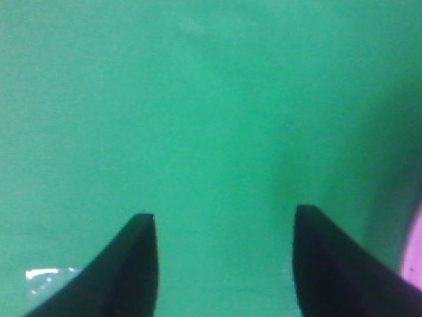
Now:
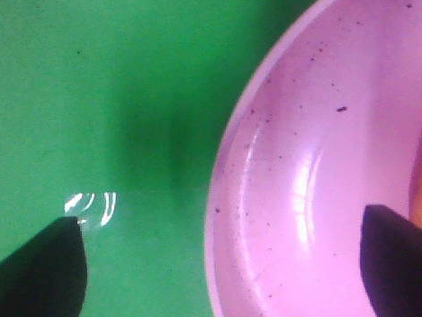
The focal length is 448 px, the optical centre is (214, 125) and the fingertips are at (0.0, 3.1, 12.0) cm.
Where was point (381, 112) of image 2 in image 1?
out of view
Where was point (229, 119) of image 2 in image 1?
[416, 210]
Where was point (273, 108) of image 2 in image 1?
out of view
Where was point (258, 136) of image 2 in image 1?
out of view
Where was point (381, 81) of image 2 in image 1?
out of view
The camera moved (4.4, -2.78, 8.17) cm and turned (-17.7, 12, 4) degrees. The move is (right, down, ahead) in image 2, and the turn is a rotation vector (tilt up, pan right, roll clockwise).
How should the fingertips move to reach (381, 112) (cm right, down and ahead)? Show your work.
In image 1: out of view, so can't triangulate
Depth ≈ 16.8 cm
Right of the camera = (x - centre x) * depth / focal length = (381 - 214) * 16.8 / 448 = 6.3 cm
Down from the camera = (y - centre y) * depth / focal length = (112 - 125) * 16.8 / 448 = -0.5 cm
Offset = (right, down, depth) - fingertips = (6.3, -0.5, 16.8) - (0.0, 3.1, 12.0) = (6.3, -3.6, 4.8) cm
Would closing now pinch that exact spot? no
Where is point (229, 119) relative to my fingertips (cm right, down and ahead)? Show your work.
In image 1: (416, 210)
Lens distortion: small
Without the rotation = (416, 210) rotated by (17.7, -12, -4) degrees = (310, 59)
Disparity in x = 310 - 229 = 81 px
Pixels from centre = 310 - 214 = 96 px
Depth = (focal length * move right - pixels from centre * move ahead) / disparity = (448 * 4.4 - 96 * 8.17) / 81 = (1971.2 - 784.32) / 81 = 1186.88 / 81 = 14.7 cm
Right of the camera = (x - centre x) * depth / focal length = (229 - 214) * 14.7 / 448 = 0.5 cm
Down from the camera = (y - centre y) * depth / focal length = (119 - 125) * 14.7 / 448 = -0.2 cm
Offset = (right, down, depth) - fingertips = (0.5, -0.2, 14.7) - (0.0, 3.1, 12.0) = (0.5, -3.3, 2.7) cm
Would closing now pinch that exact spot? no
